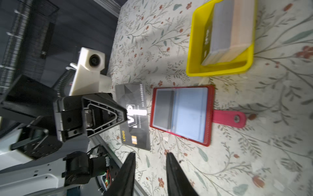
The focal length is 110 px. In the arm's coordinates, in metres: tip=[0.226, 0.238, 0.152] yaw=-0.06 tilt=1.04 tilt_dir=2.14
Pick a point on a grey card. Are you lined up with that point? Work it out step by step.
Grey card: at (164, 108)
Spot straight below the gripper: (210, 146)
Offset right in the picture ≈ -0.094 m
Offset up in the picture ≈ 0.075 m
Picture right, in the arm's axes = (cos(yaw), sin(yaw)) = (cos(-0.06), sin(-0.06)) = (0.998, -0.060)
Picture up, in the arm's axes = (-sin(yaw), cos(yaw)) = (0.060, 0.998)
Move = offset right × picture right + offset up × picture up = -0.094 × (0.998, -0.060) + 0.075 × (0.060, 0.998) = (-0.089, 0.080) m
New position = tip + move = (0.226, 0.238) + (-0.089, 0.080) = (0.137, 0.318) m
Length of the move = √((-0.089)² + 0.080²) = 0.120 m
Lined up (within 0.02 m)? 0.120 ≥ 0.02, so no
